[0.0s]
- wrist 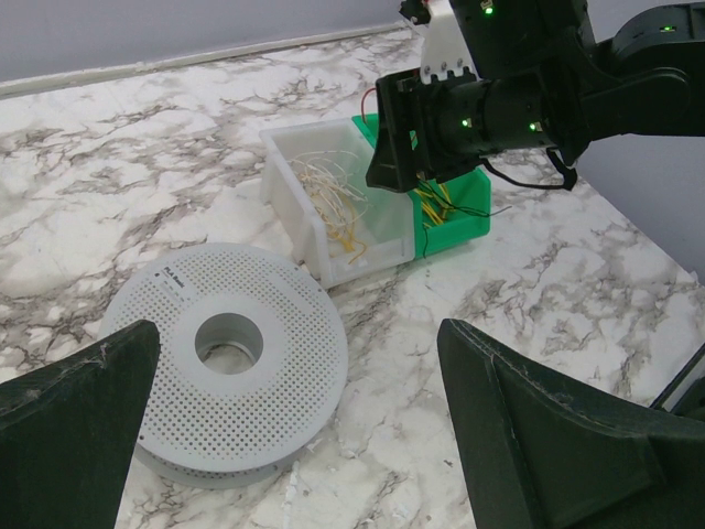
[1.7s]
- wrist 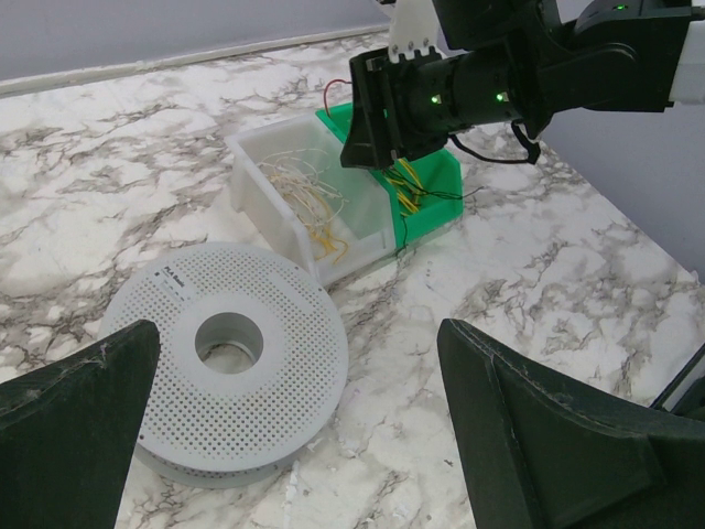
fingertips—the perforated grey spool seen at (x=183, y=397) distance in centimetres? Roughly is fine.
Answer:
24
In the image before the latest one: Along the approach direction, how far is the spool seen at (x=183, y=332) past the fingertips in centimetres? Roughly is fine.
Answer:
13
